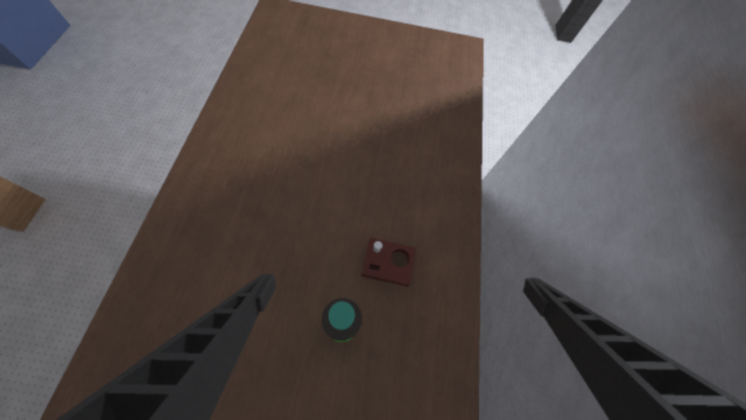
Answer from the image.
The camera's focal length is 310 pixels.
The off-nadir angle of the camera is 25°.
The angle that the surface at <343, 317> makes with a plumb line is 90°.
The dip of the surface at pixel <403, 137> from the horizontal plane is 0°.
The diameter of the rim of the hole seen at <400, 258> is 0.033 m.
